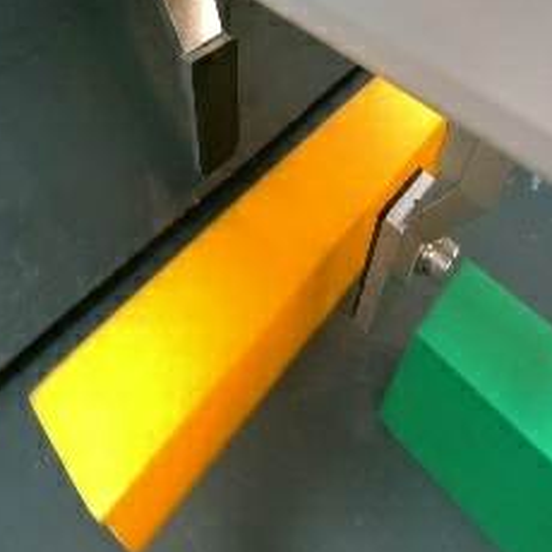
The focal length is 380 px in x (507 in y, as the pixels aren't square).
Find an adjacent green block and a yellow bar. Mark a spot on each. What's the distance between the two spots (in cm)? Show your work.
Adjacent green block: pixel (483, 394), depth ≈ 9.7 cm
Yellow bar: pixel (138, 414), depth ≈ 10.3 cm
Offset in the image plane ≈ 9.2 cm
Depth offset = 10.3 − 9.7 = 0.6 cm
Distance = √(offset in the image plane² + depth offset²) = √(9.2² + 0.6²) = 9.2 cm
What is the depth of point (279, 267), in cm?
12.7
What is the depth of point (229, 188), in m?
0.199
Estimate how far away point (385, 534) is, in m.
0.123
